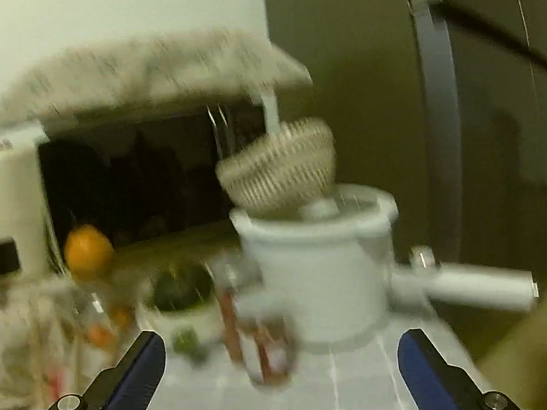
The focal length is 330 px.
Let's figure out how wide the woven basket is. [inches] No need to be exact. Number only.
4
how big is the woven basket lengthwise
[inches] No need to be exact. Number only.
6
